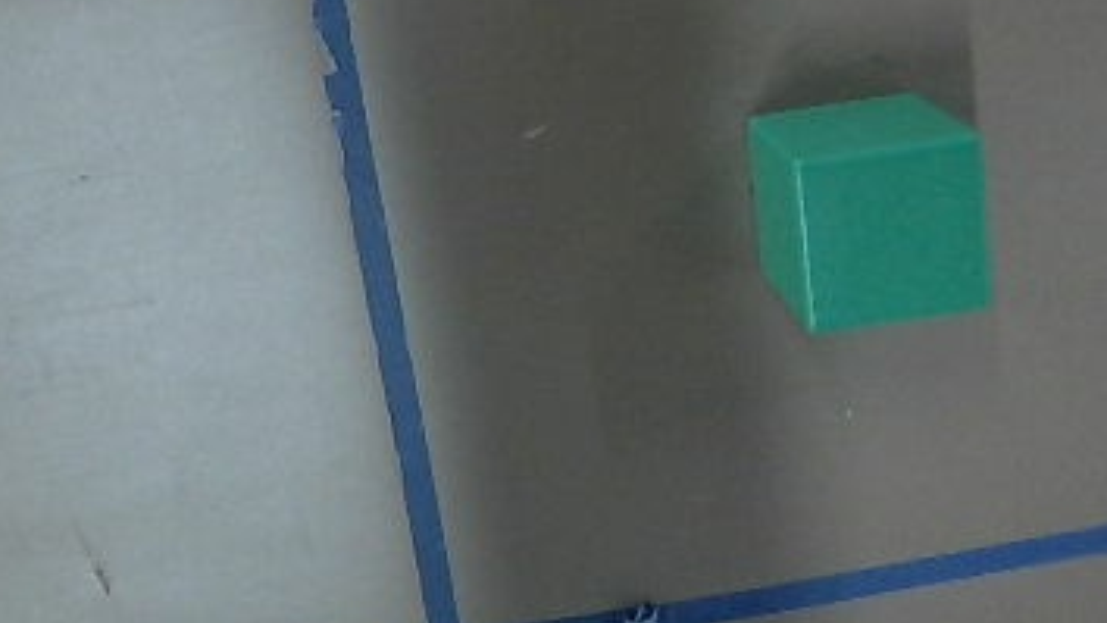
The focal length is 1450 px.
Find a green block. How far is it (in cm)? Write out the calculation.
Location: (867, 189)
Endpoints: (757, 226), (983, 198)
Apparent size = sqrt((983 - 757)**2 + (226 - 198)**2) = 228 px
Actual size ~ 6.1 cm
Depth = focal length * actual size / apparent size = 1450 * 6.1 / 228 = 38.8 cm
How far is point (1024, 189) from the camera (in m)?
0.42
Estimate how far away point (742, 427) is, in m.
0.44
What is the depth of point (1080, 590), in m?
0.46
